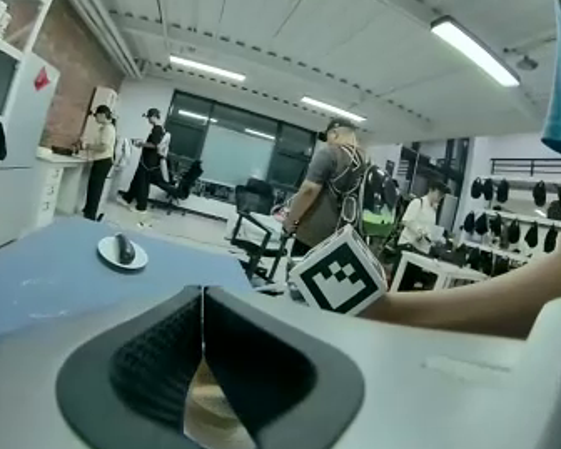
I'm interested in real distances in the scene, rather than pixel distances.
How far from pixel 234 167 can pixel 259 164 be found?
0.51 meters

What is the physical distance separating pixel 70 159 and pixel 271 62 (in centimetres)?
296.1

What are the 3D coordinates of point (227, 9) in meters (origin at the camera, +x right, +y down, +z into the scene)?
(-0.433, -2.344, 2.104)

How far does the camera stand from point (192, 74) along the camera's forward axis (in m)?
4.01

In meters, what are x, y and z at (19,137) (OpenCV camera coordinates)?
(-1.725, -0.511, 1.027)

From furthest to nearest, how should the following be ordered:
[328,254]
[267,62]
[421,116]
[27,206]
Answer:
[421,116] > [267,62] > [27,206] > [328,254]

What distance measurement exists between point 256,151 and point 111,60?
3240 millimetres

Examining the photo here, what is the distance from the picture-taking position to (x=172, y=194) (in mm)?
4367

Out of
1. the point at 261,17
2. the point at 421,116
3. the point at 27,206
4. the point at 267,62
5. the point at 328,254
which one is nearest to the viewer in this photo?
the point at 328,254

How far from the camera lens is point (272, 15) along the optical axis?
7.178 feet

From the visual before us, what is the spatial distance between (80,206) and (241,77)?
2996 millimetres

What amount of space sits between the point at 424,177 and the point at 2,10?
23.730ft

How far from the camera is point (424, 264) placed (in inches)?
99.84

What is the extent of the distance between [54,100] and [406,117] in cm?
542.6

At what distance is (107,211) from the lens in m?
3.11

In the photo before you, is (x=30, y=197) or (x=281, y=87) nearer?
(x=30, y=197)

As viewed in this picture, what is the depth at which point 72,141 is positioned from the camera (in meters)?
2.70

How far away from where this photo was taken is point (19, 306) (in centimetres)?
24.9

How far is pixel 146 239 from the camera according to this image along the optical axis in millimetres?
727

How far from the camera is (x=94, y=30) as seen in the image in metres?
2.01

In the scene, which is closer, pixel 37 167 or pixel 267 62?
pixel 37 167

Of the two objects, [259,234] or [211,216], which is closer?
[259,234]

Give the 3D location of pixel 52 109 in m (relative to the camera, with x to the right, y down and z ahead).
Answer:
(-2.628, -1.278, 1.936)
